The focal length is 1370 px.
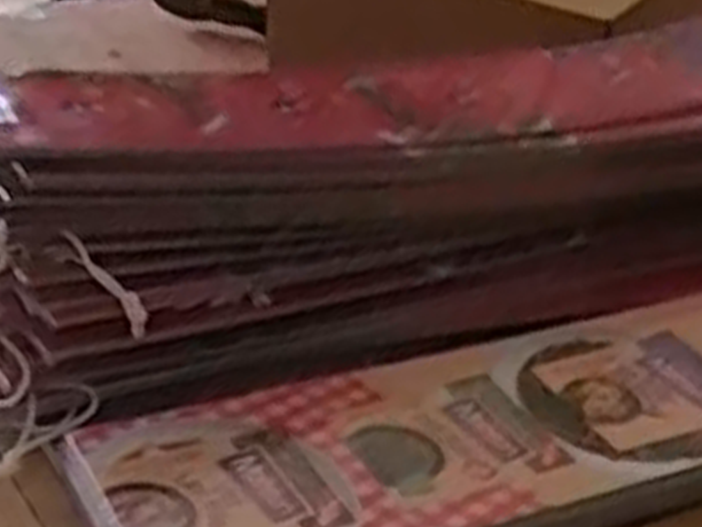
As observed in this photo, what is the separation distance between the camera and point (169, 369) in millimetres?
649

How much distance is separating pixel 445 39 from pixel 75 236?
0.387 m

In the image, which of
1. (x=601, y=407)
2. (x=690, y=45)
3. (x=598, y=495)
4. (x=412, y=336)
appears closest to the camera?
(x=598, y=495)

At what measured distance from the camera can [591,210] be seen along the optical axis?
29.50 inches

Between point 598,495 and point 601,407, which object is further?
point 601,407

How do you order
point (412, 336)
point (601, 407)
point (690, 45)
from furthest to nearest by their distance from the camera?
point (690, 45) > point (412, 336) > point (601, 407)

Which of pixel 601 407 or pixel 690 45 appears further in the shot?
pixel 690 45

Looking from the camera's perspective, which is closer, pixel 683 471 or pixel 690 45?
pixel 683 471

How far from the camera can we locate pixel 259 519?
0.546m

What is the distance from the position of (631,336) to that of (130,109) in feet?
0.897

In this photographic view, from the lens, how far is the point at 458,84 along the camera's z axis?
2.552 ft

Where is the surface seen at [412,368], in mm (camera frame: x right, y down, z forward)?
(29, 50, 657)

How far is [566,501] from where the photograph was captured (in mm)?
577

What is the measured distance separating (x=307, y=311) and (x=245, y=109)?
109 millimetres

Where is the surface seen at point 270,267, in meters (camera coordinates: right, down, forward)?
(-0.038, 0.002, 0.666)

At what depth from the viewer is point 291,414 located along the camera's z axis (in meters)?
0.618

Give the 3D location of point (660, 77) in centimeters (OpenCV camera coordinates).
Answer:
(18.7, -11.2, 83.0)

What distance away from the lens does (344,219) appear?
681mm

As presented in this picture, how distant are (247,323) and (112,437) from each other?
98mm

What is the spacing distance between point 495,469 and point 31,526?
0.203 meters

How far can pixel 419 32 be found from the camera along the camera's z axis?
924mm

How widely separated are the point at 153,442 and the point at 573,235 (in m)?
0.273

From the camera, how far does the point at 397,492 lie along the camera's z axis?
1.879ft
